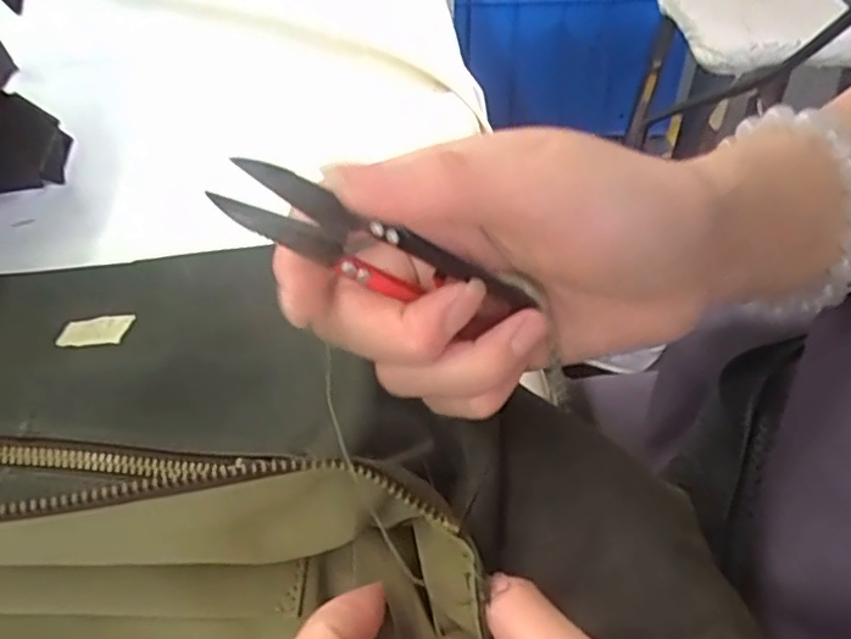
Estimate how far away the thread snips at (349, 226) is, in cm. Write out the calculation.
Edges: (232, 157), (531, 309)
True span ~ 9.3 cm
Span in the image = sqrt((531 - 232)**2 + (309 - 157)**2) = 335 px
Focal length ~ 720 px
Distance = focal length * true span / span in the image = 720 * 9.3 / 335 = 20.0 cm
